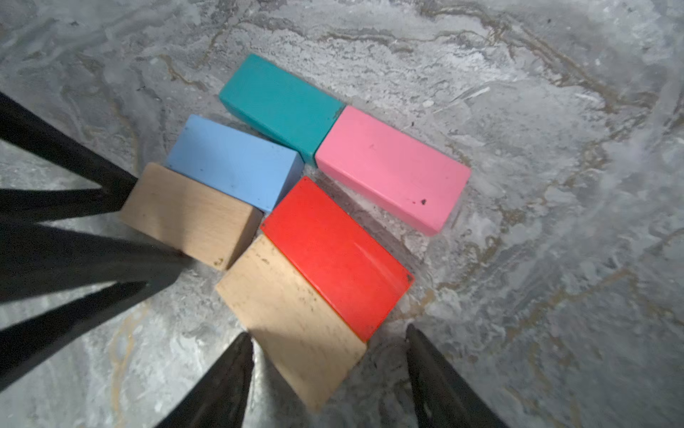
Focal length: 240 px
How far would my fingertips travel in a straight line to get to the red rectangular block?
3.4 cm
